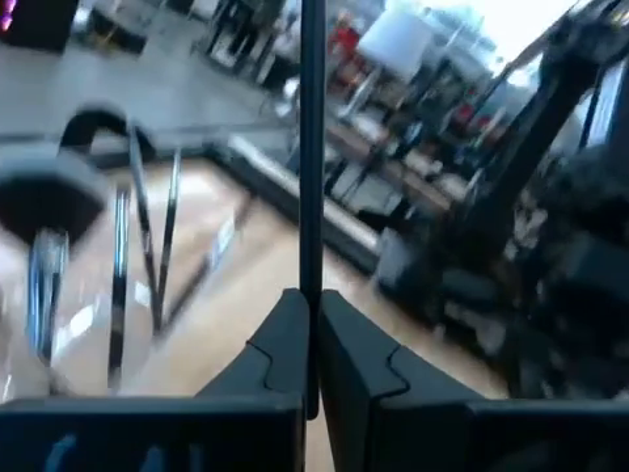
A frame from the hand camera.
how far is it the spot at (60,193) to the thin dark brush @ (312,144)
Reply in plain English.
About 0.140m.
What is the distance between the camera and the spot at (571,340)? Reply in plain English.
The camera is 0.305m from the spot at (571,340).
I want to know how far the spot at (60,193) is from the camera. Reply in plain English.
About 0.179m from the camera.
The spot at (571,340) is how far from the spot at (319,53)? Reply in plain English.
They're about 0.296m apart.
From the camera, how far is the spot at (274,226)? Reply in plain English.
The depth is 0.579m.
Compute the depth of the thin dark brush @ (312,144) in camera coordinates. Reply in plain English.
0.095m.
